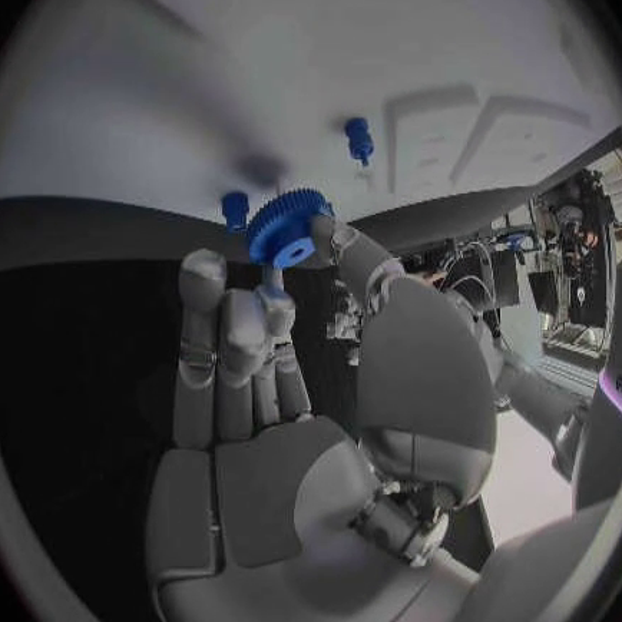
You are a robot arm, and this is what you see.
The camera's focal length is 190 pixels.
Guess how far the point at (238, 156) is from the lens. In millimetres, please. 98mm.
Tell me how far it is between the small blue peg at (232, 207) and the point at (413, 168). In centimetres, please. 14.8cm.
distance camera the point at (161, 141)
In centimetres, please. 6.4cm.
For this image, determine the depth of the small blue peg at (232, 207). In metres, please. 0.131m.
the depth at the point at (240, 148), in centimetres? 9.2cm.
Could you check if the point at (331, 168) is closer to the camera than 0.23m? Yes.
